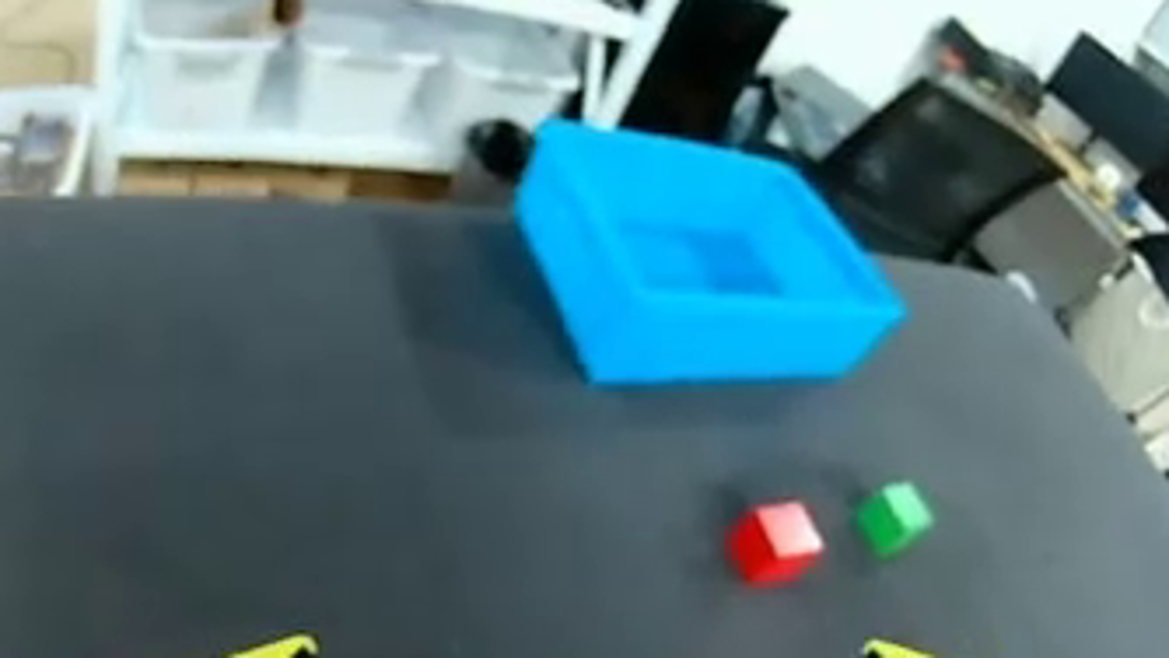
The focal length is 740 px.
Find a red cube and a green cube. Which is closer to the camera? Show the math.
Red cube: at (778, 540), depth ≈ 34.5 cm
Green cube: at (894, 519), depth ≈ 39.8 cm
Depths: 34.5 < 39.8
Answer: red cube
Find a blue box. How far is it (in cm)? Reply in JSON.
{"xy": [691, 260], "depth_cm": 53.8}
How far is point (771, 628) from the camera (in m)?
0.34
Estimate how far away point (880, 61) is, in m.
2.33
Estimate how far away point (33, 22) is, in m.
1.61
